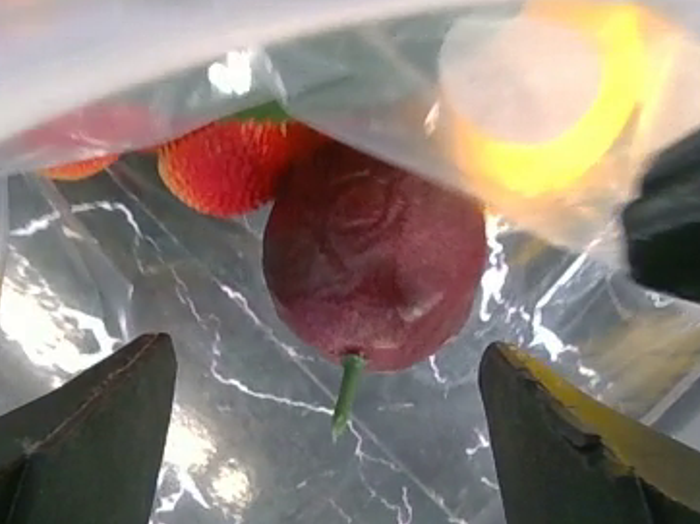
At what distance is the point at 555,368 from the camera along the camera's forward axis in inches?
12.46

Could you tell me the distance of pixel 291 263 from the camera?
174 millimetres

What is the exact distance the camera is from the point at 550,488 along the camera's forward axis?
0.345 feet

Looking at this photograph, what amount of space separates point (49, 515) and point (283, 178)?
0.373 ft

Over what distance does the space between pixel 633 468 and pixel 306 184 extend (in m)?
0.109

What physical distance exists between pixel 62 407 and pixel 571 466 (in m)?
0.068

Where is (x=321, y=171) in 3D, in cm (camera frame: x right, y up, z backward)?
(-0.6, 2.1, -17.3)

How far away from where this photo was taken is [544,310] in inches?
12.10

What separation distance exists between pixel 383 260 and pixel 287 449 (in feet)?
0.489

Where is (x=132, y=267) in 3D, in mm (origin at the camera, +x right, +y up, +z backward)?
(-74, -2, -257)

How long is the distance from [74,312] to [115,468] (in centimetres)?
15.8

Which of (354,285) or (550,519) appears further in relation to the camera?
(354,285)

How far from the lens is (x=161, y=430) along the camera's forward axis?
0.455ft

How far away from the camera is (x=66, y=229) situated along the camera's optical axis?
0.812ft

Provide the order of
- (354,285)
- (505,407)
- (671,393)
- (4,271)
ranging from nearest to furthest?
(505,407)
(354,285)
(4,271)
(671,393)

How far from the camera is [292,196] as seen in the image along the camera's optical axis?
0.178 m

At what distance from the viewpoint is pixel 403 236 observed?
165 millimetres

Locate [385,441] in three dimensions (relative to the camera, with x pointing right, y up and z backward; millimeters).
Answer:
(14, -72, -302)

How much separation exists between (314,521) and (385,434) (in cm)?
4.6

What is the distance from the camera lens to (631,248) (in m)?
0.083

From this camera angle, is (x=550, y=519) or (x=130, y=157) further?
(x=130, y=157)

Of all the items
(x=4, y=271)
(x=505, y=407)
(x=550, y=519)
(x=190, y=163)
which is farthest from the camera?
(x=4, y=271)

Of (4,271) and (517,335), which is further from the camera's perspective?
(517,335)
